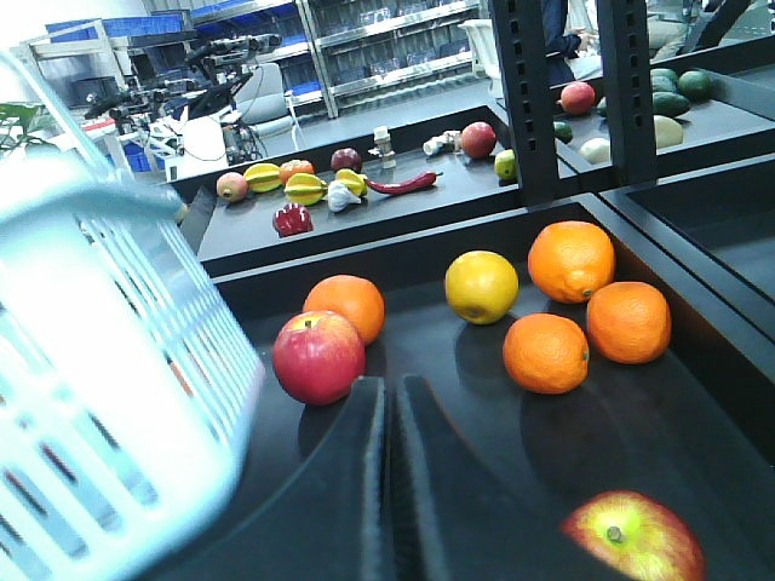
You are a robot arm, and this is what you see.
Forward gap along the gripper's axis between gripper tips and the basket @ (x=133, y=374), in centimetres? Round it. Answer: 13 centimetres
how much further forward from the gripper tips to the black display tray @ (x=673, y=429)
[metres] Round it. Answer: 0.30 metres
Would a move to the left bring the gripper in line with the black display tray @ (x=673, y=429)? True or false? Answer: False
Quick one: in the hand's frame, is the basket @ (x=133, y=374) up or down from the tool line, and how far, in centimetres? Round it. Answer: Down by 7 centimetres
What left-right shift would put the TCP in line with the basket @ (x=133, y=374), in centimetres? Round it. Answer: Left by 11 centimetres
